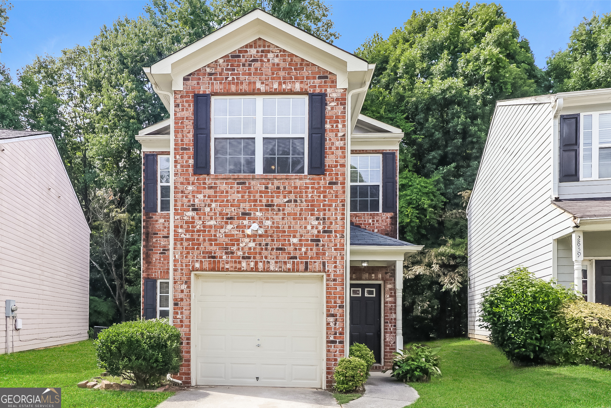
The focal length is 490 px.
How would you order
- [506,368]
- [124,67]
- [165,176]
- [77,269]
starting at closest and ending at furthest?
[506,368] → [165,176] → [77,269] → [124,67]

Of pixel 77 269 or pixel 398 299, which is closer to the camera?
pixel 398 299

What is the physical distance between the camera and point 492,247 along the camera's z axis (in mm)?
15547

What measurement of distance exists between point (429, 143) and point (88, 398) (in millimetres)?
19646

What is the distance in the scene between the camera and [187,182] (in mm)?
8664

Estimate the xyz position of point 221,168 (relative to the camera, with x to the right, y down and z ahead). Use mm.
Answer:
(-1477, -622, 8734)

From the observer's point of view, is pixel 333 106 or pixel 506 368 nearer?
pixel 333 106

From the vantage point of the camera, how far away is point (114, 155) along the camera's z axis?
23.3 meters

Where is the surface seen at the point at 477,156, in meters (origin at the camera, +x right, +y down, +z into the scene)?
(8.03, -2.21, 23.05)

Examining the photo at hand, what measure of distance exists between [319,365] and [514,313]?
13.3 feet

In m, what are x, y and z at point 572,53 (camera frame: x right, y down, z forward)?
(13.73, -7.72, 25.41)

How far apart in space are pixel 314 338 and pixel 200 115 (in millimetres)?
4394

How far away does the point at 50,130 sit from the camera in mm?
24953

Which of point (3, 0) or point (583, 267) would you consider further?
point (3, 0)

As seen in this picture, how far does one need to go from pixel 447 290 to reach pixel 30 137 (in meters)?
16.0

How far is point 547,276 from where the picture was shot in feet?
34.9

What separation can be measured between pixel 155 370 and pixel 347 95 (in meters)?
5.55

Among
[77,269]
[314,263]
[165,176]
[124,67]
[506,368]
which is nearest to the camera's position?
[314,263]

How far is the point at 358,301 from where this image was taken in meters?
11.9

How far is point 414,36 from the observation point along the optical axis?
90.6 ft

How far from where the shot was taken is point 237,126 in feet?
28.9

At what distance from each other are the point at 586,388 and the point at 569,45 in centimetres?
2327

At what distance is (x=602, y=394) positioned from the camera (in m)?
7.17
